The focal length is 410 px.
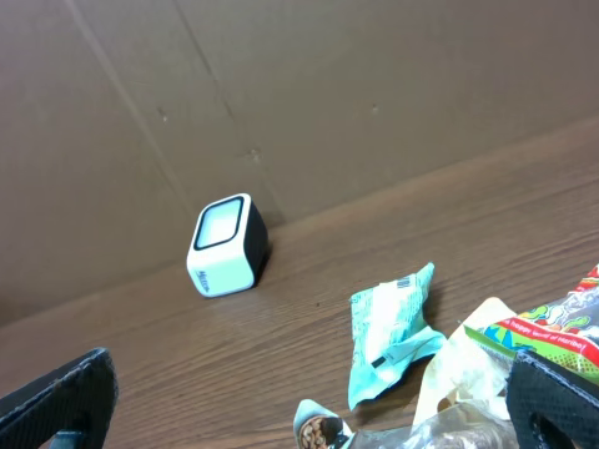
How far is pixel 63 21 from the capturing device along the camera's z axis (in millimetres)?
577

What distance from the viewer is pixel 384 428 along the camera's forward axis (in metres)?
0.280

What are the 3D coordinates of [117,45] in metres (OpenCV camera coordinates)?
(-0.260, -0.257, 0.583)

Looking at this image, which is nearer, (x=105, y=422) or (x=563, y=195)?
(x=105, y=422)

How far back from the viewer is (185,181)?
66.9cm

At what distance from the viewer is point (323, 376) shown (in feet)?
1.136

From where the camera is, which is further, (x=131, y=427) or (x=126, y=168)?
(x=126, y=168)

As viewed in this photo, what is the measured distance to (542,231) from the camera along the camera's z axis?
0.382 m

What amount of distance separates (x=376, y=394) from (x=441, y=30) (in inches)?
18.28

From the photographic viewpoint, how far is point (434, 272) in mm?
400

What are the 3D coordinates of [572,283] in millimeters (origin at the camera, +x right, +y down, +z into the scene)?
(218, 47, 315)

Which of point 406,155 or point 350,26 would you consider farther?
point 406,155

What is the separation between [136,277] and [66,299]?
181 millimetres

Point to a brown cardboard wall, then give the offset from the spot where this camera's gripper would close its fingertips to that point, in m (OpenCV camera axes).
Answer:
(287, 101), offset (-0.019, -0.214, 0.497)

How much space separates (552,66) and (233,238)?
0.481 meters

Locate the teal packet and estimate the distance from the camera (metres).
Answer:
(394, 327), 0.300 metres

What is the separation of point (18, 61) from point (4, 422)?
718 mm

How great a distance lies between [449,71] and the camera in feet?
1.789

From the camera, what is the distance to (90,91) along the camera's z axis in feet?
2.029
